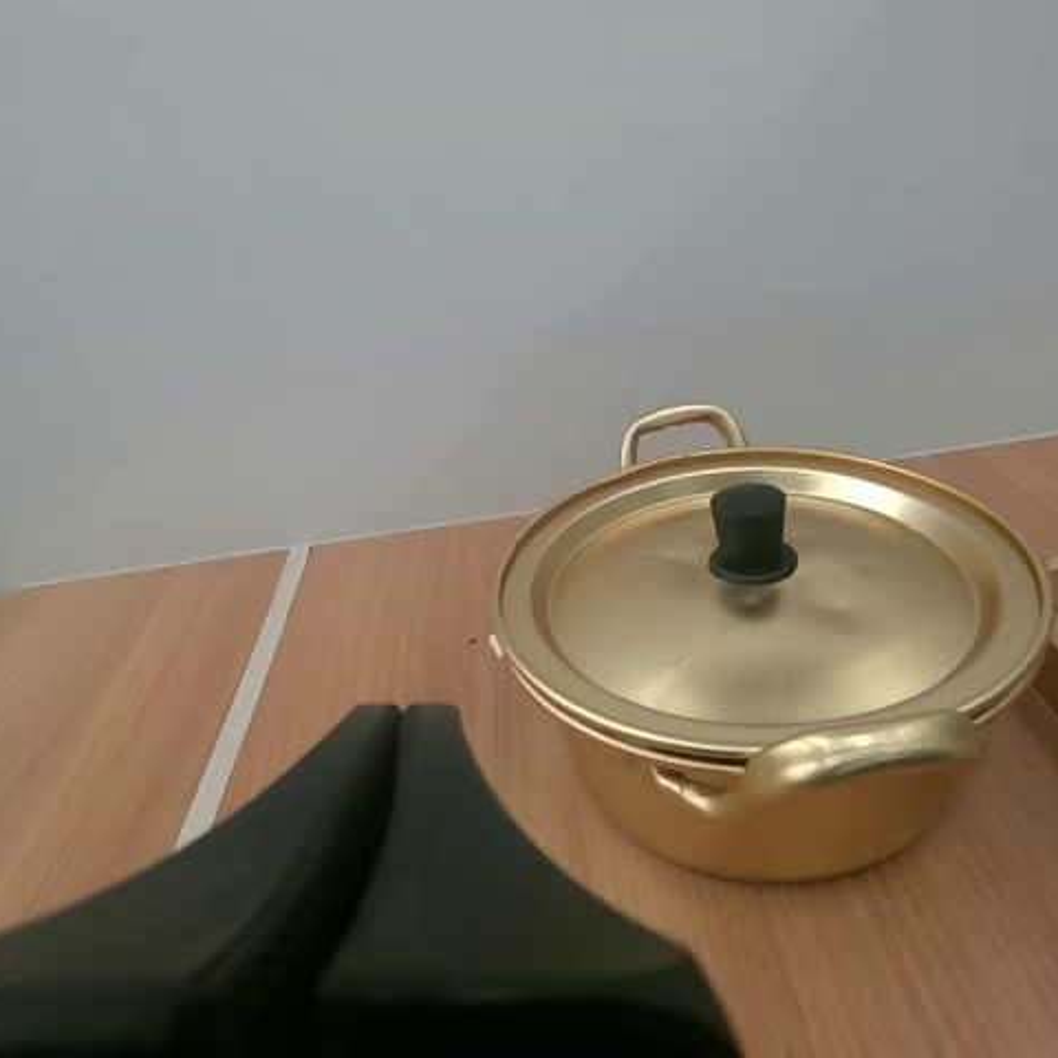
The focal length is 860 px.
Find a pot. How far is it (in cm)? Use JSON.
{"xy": [776, 640], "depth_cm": 24.7}
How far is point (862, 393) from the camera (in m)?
0.463
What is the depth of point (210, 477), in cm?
48.8
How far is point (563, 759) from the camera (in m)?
0.323
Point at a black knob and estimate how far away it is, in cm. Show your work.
Position in the image: (752, 556)
Edge pixels: (752, 483), (752, 583)
Span in pixels = 583 − 483 = 100 px
Physical span ≈ 3.1 cm
Depth = focal length × physical span ÷ span in pixels = 860 × 3.1 ÷ 100 = 26.7 cm
